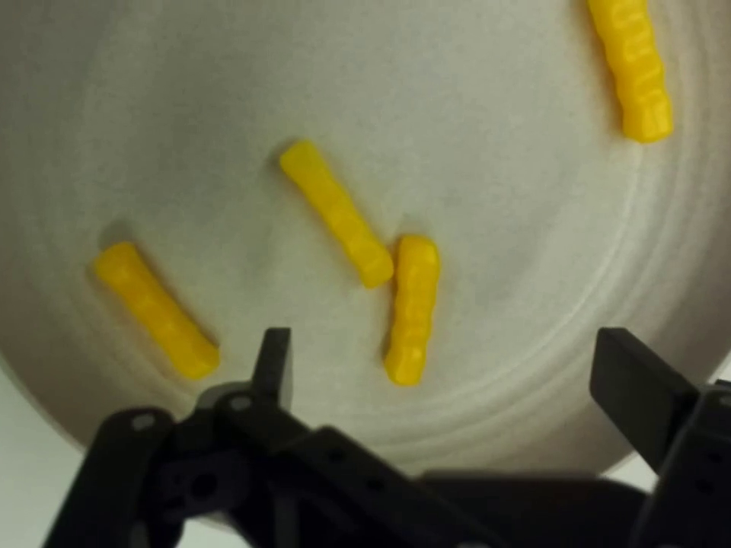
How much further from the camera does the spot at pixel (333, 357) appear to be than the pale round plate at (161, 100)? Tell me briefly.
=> 3.4 cm more distance.
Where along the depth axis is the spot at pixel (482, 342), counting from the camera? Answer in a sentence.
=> The camera is 20.7 cm from the spot at pixel (482, 342).
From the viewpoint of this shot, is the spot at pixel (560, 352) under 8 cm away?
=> No.
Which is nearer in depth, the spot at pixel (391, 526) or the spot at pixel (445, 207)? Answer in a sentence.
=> That would be the spot at pixel (391, 526).
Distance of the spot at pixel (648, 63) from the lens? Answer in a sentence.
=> That's 17.1 cm.
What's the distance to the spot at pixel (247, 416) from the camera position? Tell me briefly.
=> 11.0 cm.
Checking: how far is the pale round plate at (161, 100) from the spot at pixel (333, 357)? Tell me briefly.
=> Close to 10.4 cm.
